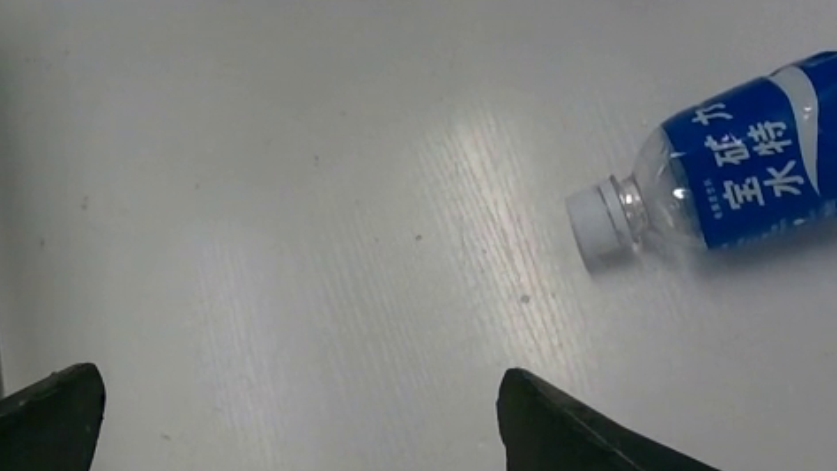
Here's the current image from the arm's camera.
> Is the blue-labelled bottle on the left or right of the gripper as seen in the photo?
Right
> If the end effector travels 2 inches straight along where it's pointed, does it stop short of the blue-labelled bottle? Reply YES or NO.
YES
